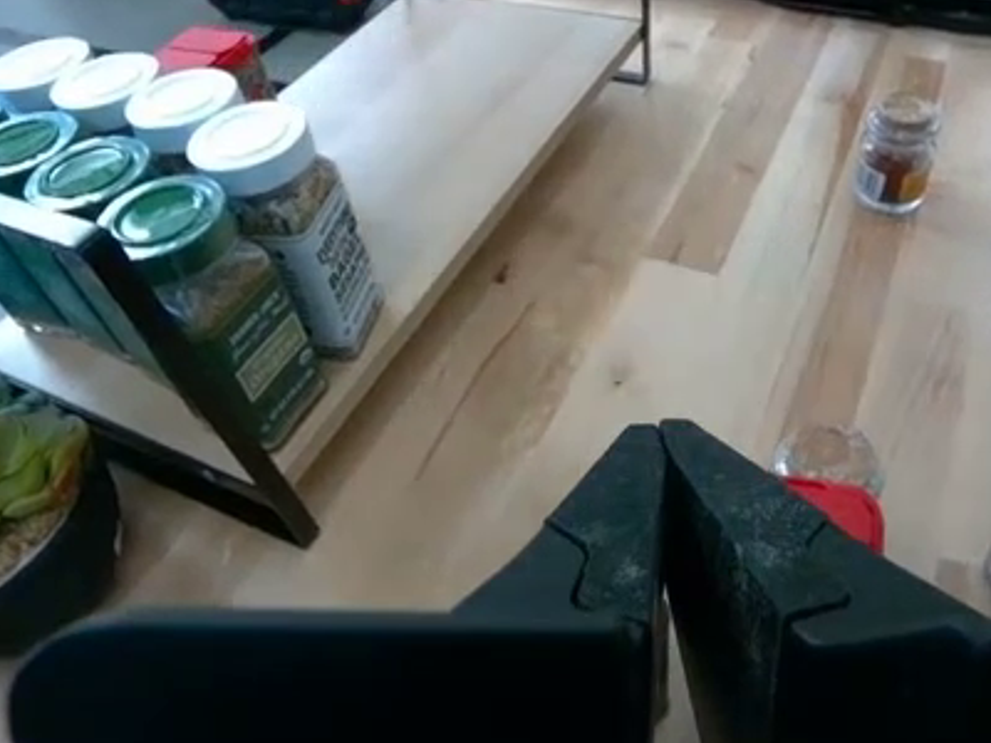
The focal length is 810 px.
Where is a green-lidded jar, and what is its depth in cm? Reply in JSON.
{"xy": [209, 271], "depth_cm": 27.4}
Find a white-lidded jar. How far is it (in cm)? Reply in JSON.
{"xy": [21, 75], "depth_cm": 34.3}
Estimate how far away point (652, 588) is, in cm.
6.4
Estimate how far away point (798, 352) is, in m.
0.402
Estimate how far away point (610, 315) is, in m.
0.431
